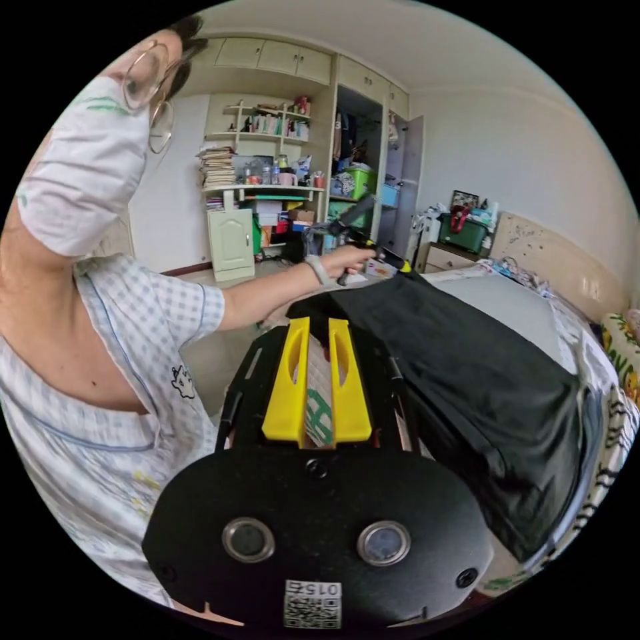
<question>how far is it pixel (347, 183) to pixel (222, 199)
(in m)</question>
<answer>About 1.50 meters.</answer>
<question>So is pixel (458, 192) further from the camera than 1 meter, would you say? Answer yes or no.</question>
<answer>Yes.</answer>
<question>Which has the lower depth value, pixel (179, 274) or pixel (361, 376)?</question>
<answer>Pixel (361, 376).</answer>
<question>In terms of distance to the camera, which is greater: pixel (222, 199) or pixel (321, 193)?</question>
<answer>Pixel (321, 193).</answer>
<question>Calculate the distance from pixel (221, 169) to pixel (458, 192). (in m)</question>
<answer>About 2.79 meters.</answer>
